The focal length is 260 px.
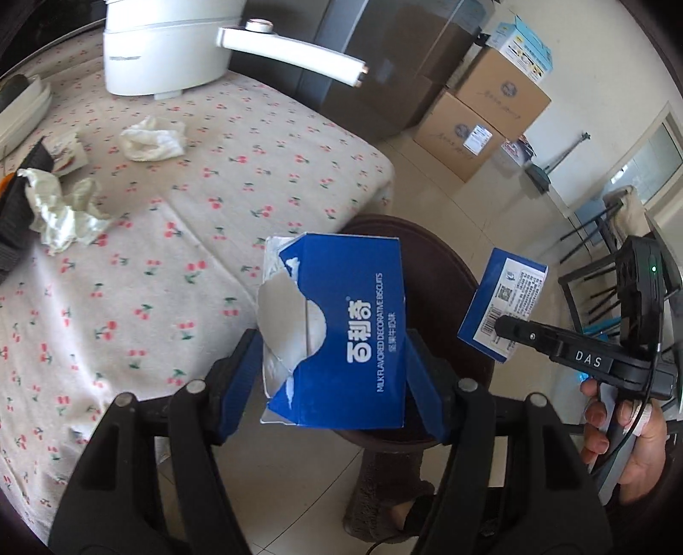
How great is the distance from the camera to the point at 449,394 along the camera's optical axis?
7.0 centimetres

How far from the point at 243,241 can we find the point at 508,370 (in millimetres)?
831

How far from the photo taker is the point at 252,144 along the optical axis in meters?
0.25

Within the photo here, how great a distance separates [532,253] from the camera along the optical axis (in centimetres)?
105.6

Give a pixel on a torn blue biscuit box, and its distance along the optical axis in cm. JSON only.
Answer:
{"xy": [342, 329], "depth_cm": 11.2}

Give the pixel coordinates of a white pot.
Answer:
[167, 47]

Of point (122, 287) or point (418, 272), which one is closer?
point (122, 287)

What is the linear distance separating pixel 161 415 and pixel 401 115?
1037mm

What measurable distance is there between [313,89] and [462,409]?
1.776 feet

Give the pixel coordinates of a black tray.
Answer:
(15, 214)

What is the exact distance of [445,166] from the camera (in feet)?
3.45

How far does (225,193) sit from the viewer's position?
0.678 ft

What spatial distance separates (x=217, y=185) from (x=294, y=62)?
0.20m

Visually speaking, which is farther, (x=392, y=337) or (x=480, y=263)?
(x=480, y=263)

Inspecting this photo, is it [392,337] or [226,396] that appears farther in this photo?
[392,337]

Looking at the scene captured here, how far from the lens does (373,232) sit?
30.7cm

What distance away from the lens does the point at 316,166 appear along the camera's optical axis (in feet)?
0.87

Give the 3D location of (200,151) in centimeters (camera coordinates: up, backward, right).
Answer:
(11.9, -22.5, -13.1)

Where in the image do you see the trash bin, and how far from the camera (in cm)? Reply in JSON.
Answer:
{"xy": [448, 265], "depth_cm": 32.3}

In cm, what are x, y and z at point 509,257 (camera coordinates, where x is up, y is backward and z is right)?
(1.0, -19.0, 15.6)

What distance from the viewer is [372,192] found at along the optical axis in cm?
27.6
